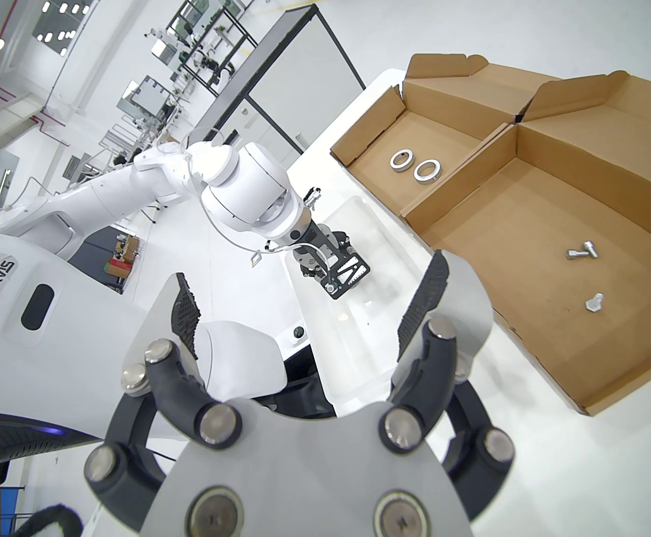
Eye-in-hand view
Which one is closer to the lens, point 412,109 or point 142,269, in this image?
A) point 412,109
B) point 142,269

A

Which sits closer to the camera, point 464,290 or point 64,20, in this frame?
A) point 64,20
B) point 464,290

B

Checking: how far is point 198,13 from my camera right now?
A) 4.3 m
B) 1.8 m
C) 2.7 m
D) 6.7 m

A

Need depth of point 122,43 from the camera.
A) 4.5 m
B) 7.5 m
C) 12.6 m

A

Work out how far point 544,170 is from the camera's viewpoint. [m]

0.3 m

Give me the direct distance from point 64,20 to point 544,170.
A) 12.5 m
B) 7.6 m

B

What's the length of the vector from point 464,290 to point 412,109?
A) 2.5 m
B) 1.3 m
C) 0.6 m
D) 4.8 m

C

